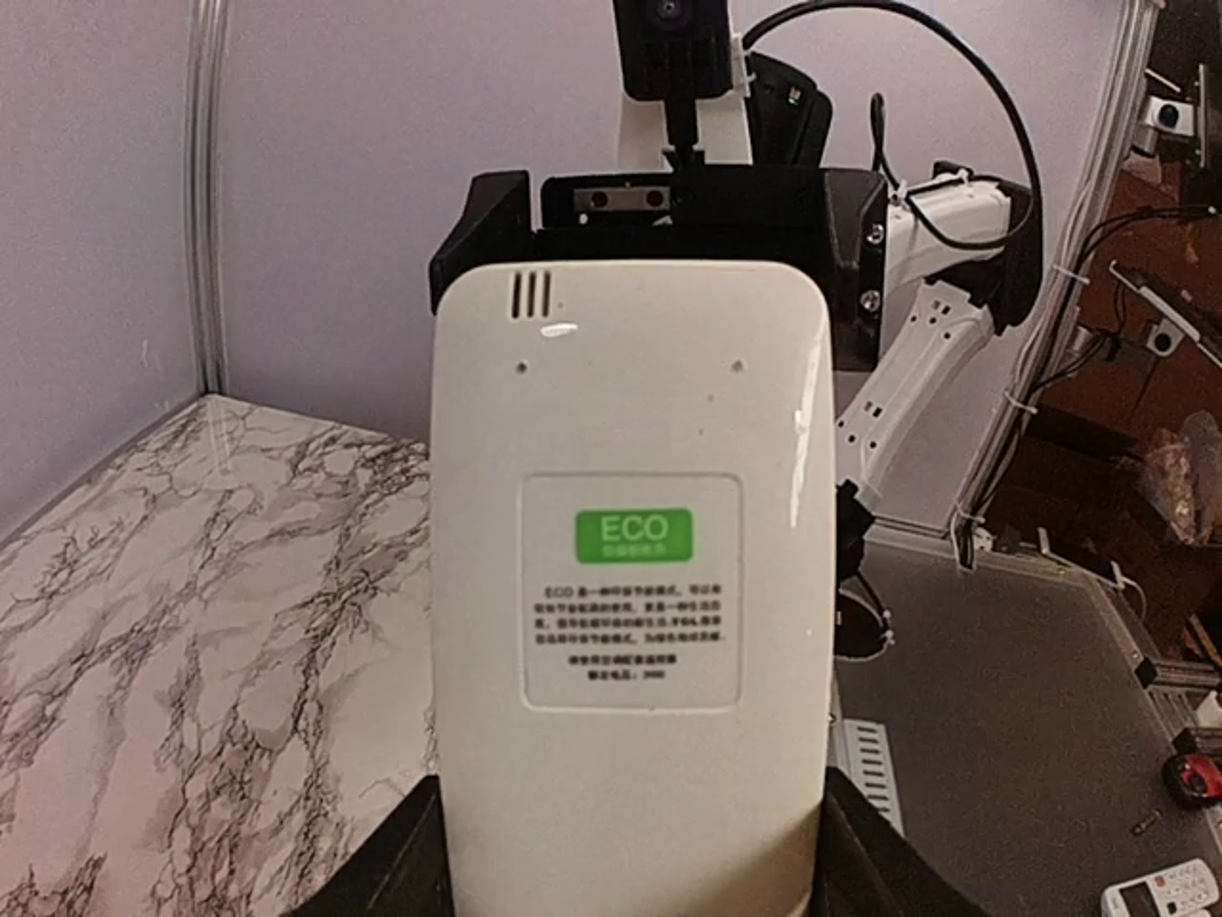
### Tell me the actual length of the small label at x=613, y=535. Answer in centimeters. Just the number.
1.4

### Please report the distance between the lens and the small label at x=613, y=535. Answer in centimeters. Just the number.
8.1

